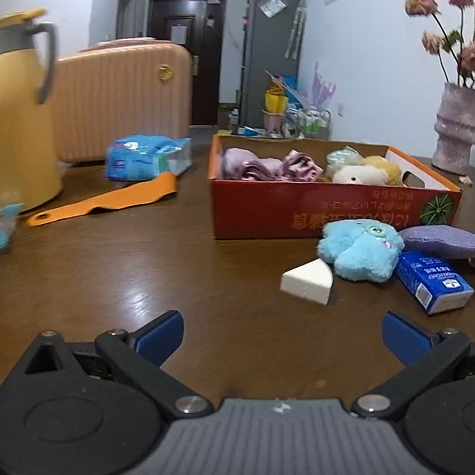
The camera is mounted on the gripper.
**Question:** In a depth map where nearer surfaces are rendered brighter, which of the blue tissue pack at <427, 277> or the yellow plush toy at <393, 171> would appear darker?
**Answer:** the yellow plush toy

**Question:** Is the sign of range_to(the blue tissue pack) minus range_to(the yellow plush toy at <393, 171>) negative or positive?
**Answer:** negative

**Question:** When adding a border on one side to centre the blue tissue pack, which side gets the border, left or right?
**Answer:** right

